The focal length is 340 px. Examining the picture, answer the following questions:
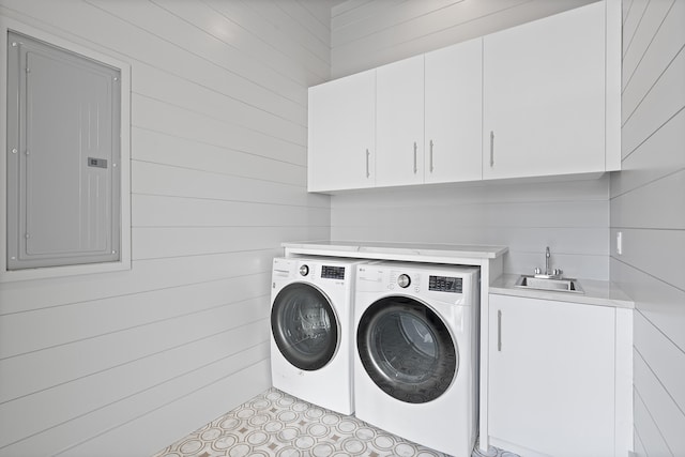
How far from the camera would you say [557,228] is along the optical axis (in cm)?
204

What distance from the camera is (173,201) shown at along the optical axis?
1.72 m

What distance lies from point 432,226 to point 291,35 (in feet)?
5.60

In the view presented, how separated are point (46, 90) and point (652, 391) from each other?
236 centimetres

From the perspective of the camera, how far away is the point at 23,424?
49.3 inches

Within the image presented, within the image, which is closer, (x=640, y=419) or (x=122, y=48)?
(x=640, y=419)

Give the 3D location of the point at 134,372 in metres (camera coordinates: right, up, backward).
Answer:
(-0.96, -0.66, -1.57)

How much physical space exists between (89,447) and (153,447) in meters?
0.30

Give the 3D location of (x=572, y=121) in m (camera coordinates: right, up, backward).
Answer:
(1.10, 0.51, -1.65)

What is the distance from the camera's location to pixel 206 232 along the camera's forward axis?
73.9 inches

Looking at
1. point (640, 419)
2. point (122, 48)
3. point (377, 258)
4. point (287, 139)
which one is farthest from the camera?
point (287, 139)

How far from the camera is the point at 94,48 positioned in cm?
142

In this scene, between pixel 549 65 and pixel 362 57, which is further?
pixel 362 57

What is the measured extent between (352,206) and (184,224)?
138 centimetres

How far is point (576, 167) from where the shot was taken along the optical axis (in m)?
1.65

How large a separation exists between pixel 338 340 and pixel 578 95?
1.72 metres

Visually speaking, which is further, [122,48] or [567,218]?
[567,218]

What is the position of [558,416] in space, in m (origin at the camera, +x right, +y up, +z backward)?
(0.94, -0.82, -1.50)

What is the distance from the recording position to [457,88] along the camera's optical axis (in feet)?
6.45

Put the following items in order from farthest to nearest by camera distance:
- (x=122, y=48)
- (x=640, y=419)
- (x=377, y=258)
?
1. (x=377, y=258)
2. (x=122, y=48)
3. (x=640, y=419)

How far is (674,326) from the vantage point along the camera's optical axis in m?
0.90

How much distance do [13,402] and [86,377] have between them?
22 centimetres

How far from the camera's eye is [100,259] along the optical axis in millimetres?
1438
